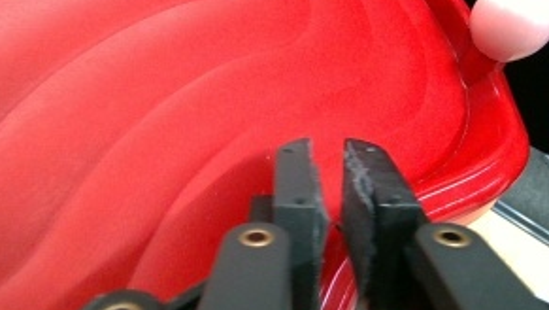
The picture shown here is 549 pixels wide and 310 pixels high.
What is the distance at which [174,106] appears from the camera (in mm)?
116

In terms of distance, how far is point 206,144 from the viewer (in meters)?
0.12

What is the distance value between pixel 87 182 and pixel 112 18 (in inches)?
1.85

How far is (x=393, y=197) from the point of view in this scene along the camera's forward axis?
0.08 metres

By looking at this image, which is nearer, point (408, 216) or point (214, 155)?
point (408, 216)

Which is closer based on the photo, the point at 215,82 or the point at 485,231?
the point at 215,82

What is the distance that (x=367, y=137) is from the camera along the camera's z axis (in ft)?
0.48

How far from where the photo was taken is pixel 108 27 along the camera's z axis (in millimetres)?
114

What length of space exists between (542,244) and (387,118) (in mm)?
487

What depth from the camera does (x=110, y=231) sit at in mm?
98

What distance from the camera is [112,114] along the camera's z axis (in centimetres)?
10.8

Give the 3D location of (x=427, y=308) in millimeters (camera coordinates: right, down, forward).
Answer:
(27, 27, 70)

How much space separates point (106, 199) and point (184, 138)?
2.6 centimetres

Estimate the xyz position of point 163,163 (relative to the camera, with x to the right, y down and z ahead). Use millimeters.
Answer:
(-29, 2, 109)

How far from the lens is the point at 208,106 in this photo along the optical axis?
12.1 centimetres

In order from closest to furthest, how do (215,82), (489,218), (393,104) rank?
1. (215,82)
2. (393,104)
3. (489,218)

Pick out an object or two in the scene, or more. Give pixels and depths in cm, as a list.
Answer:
- pink ball (516,18): 15.8 cm

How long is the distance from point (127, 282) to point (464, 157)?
12.6cm
